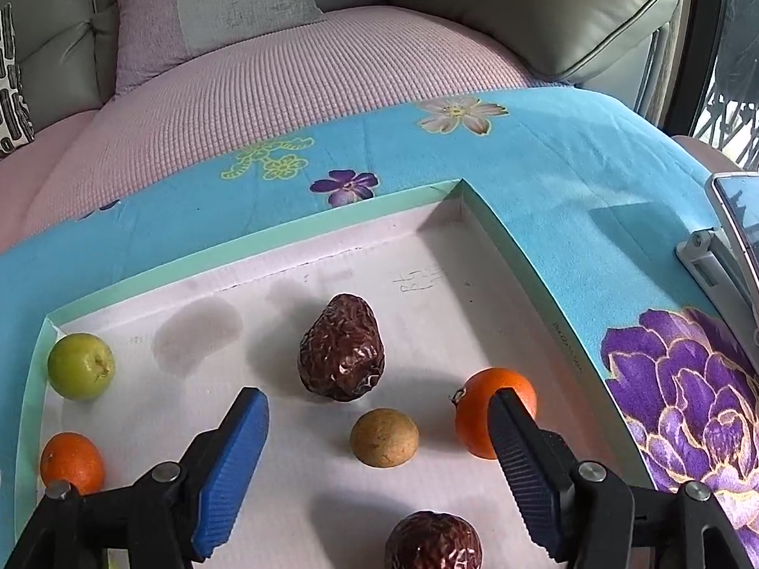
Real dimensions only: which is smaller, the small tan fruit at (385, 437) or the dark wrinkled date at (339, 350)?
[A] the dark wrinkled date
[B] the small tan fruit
[B]
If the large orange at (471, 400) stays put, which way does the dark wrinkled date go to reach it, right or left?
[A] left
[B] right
[B]
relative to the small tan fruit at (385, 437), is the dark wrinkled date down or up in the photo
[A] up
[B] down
[A]
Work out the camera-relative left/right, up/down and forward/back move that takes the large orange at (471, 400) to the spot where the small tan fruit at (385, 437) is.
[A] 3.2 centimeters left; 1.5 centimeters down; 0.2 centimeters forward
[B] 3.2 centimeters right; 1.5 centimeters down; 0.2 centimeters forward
[A]
